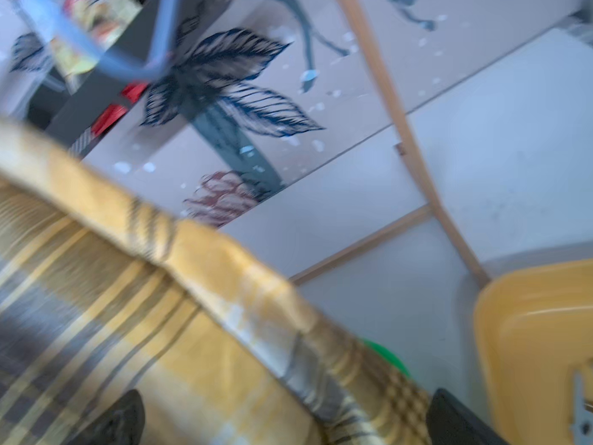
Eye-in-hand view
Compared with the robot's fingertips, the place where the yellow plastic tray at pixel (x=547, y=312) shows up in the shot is higher.
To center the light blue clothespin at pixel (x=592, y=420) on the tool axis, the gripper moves 24.2 centimetres right and 13.2 centimetres down.
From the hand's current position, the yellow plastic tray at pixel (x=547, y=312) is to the right.
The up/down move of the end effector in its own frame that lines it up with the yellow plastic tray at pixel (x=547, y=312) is 9.6 centimetres down.
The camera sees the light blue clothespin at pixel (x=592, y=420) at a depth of 22.5 centimetres.
